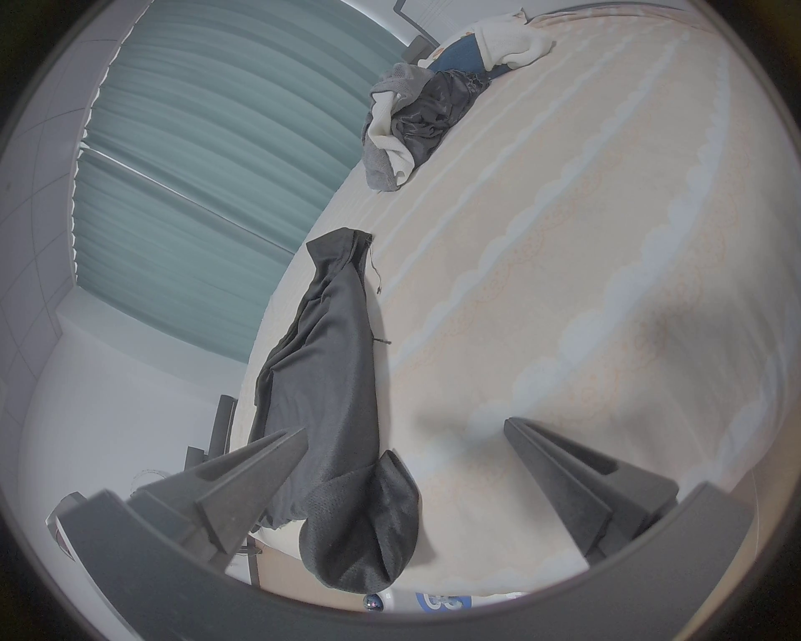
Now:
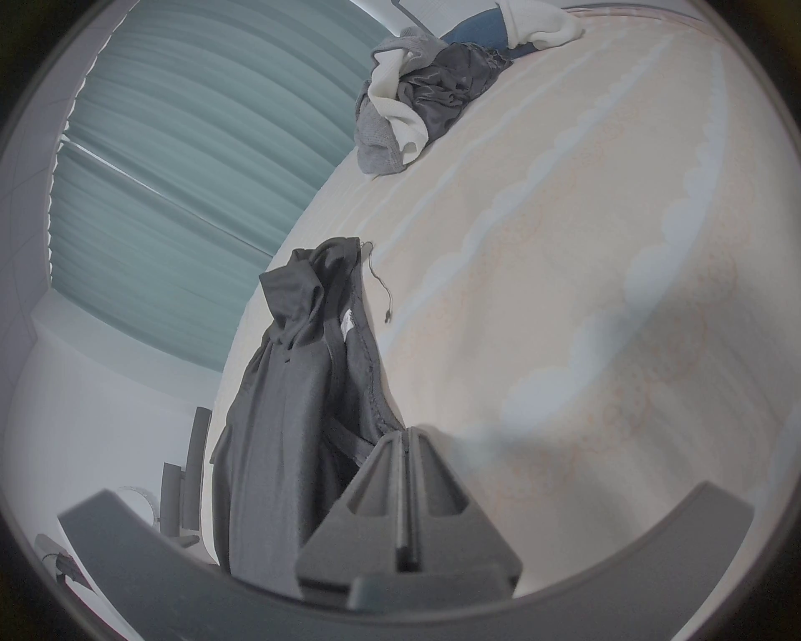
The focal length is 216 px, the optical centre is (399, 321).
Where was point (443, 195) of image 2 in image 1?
[415, 215]
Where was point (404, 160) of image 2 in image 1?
[398, 182]
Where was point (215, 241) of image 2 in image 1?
[239, 240]
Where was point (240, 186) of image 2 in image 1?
[261, 189]
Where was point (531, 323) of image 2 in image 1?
[437, 285]
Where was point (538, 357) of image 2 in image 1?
[437, 300]
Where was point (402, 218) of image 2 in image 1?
[392, 229]
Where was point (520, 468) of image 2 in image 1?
[425, 348]
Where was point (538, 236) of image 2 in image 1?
[450, 242]
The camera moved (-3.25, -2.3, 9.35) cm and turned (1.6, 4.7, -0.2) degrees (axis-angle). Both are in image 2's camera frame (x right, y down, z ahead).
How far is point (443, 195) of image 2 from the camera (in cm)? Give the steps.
In image 1: (415, 215)
Lens distortion: too large to triangulate
Depth ≈ 14.3 cm
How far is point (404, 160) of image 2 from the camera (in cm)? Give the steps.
In image 1: (398, 182)
Lens distortion: too large to triangulate
Depth ≈ 21.3 cm
